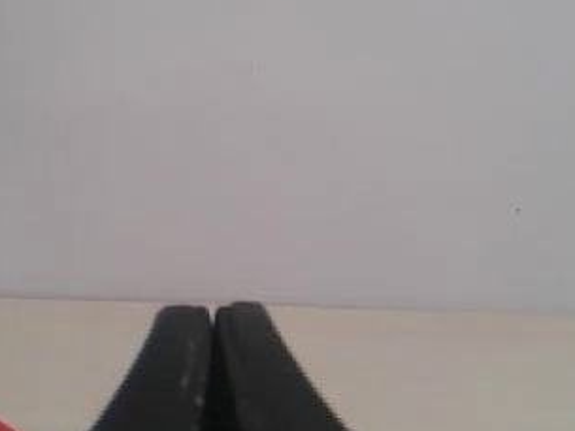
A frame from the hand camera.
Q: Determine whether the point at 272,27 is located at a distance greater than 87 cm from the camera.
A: No.
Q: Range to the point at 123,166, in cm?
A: 68.5
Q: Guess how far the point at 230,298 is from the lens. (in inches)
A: 28.7
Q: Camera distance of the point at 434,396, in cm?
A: 61.3
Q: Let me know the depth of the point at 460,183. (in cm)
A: 67.7
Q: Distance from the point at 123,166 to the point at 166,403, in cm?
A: 60.5
